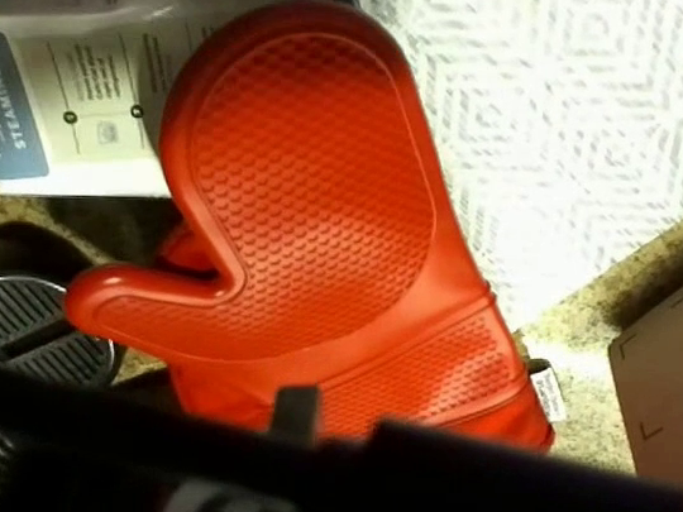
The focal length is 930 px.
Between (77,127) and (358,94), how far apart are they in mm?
137

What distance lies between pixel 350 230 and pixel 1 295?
20.0 cm

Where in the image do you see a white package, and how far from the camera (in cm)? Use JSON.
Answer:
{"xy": [86, 106], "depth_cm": 43.8}

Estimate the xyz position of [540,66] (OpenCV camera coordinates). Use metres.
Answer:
(0.098, -0.092, 0.455)

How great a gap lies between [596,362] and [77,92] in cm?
32.8

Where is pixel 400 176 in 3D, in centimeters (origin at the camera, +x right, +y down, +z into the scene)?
(2.7, -3.6, 42.9)

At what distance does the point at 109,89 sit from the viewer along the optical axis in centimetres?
43.4

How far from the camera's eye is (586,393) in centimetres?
56.7

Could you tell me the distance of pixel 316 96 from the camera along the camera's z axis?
390mm

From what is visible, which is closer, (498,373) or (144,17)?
(144,17)

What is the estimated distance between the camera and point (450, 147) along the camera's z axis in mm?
484

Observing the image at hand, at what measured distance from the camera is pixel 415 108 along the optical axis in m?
0.41

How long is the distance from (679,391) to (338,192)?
20.0cm

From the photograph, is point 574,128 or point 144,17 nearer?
point 144,17

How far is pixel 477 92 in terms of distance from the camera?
466 mm

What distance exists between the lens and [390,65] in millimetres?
397

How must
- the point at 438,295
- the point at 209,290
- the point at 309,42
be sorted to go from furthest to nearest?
the point at 438,295, the point at 209,290, the point at 309,42

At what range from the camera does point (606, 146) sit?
47.5 centimetres
